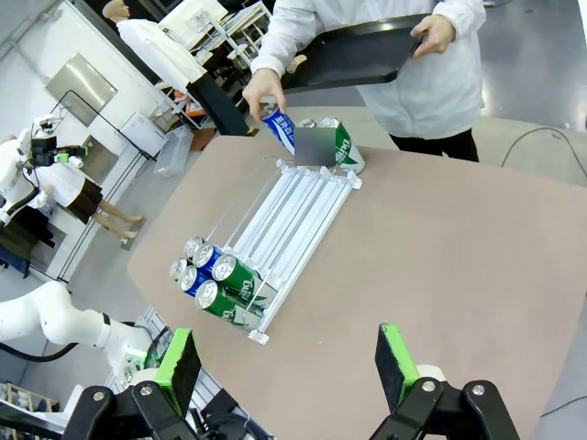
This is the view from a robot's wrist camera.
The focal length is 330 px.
sensor-to-point <207, 330> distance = 83.2 cm.
sensor-to-point <498, 92> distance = 163.0 cm.
point <196, 190> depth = 116.6 cm.
point <177, 152> depth estimate = 316.0 cm.
